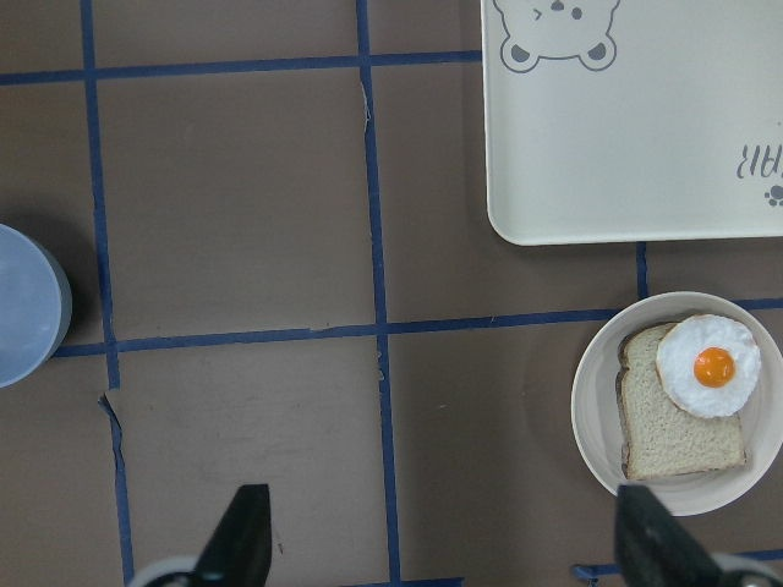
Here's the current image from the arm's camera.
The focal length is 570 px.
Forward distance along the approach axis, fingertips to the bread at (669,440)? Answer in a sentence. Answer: Counting only the direction the gripper points, the bread at (669,440) is ahead of the jaw tips by 33.7 cm.
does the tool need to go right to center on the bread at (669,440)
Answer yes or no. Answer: yes
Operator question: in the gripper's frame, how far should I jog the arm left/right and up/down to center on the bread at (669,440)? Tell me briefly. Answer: Move 23.0 cm to the right and 11.1 cm down.
